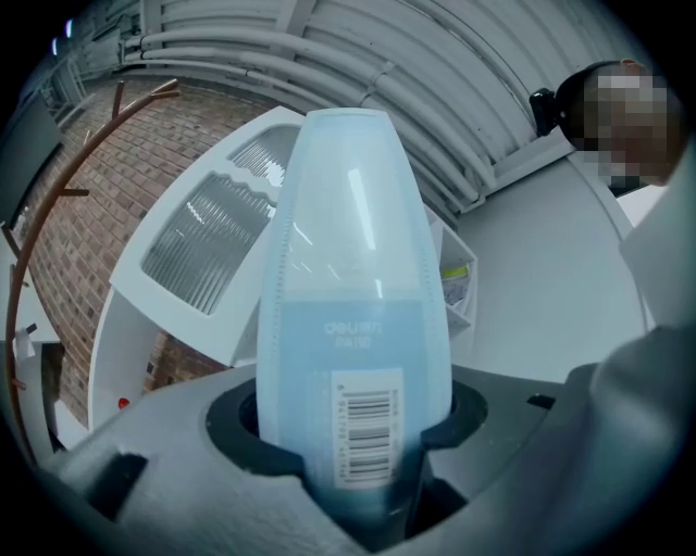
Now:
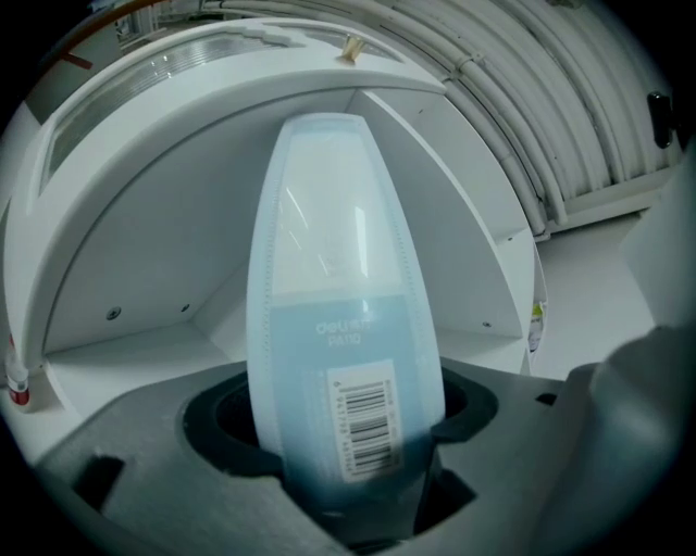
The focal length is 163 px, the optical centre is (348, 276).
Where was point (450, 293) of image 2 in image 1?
hidden
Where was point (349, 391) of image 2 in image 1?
moved
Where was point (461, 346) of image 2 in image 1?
hidden
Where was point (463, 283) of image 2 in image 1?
hidden
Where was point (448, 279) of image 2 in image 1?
hidden
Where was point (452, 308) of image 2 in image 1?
hidden
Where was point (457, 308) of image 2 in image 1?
hidden
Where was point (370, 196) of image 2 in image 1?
moved
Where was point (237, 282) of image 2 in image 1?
hidden
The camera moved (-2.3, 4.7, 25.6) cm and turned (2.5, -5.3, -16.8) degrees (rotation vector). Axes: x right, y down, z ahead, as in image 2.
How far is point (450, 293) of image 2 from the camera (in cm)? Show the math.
Same point in image 1: hidden, so can't triangulate
Depth by eye ≈ 22.6 cm
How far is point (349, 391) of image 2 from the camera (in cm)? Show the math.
Same point in image 1: it moved, so can't triangulate
Depth by eye ≈ 5.6 cm
